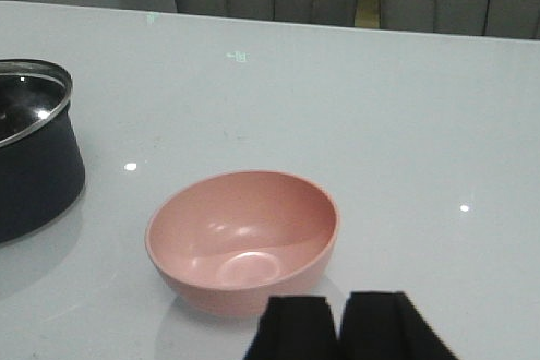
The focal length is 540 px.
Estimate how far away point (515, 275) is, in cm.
42.5
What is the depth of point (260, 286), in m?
0.327
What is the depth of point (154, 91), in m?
0.706
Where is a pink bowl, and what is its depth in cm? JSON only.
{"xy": [242, 238], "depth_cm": 43.6}
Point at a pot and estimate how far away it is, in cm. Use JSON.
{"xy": [31, 165], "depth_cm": 43.0}
